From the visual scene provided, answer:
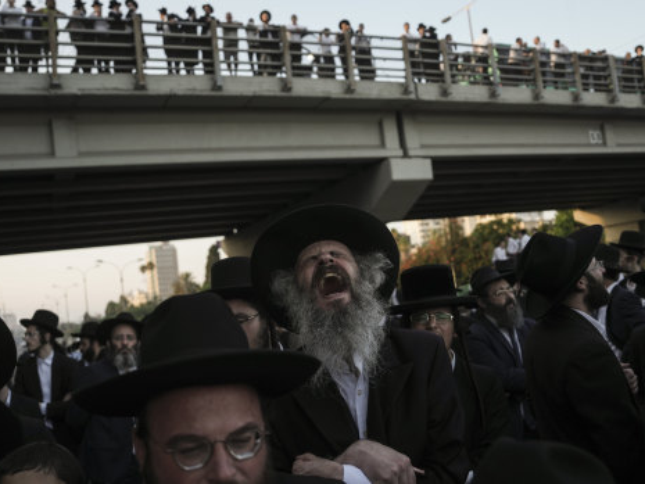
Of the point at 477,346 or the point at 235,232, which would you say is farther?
the point at 235,232

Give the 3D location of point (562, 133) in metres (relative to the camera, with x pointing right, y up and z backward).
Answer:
(8.43, 3.80, -23.30)

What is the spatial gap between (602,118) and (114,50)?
1721 centimetres

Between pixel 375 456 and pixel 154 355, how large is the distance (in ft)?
3.01

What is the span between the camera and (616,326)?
22.5 feet

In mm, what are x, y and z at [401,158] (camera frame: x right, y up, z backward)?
(2471, 2608, -20584)

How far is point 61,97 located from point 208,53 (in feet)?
16.4

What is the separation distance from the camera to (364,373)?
2875mm

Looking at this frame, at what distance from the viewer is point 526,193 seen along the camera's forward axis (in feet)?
105

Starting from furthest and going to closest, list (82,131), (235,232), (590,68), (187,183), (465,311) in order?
(235,232), (590,68), (187,183), (82,131), (465,311)

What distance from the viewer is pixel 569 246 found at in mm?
3816

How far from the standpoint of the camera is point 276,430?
9.12 ft

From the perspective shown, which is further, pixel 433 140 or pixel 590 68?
pixel 590 68

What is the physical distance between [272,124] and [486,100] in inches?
269

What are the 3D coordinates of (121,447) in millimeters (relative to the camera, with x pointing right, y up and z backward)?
(-2007, -2048, -6457)

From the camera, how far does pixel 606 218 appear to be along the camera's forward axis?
39.3m

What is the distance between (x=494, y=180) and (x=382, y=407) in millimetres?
25189

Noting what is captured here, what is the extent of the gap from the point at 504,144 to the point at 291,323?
20.2 m

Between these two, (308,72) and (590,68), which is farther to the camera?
(590,68)

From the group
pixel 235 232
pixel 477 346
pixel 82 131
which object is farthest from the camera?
pixel 235 232

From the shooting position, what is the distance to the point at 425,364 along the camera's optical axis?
2.85 metres

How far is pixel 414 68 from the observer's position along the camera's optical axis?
68.6ft

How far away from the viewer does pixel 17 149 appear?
618 inches
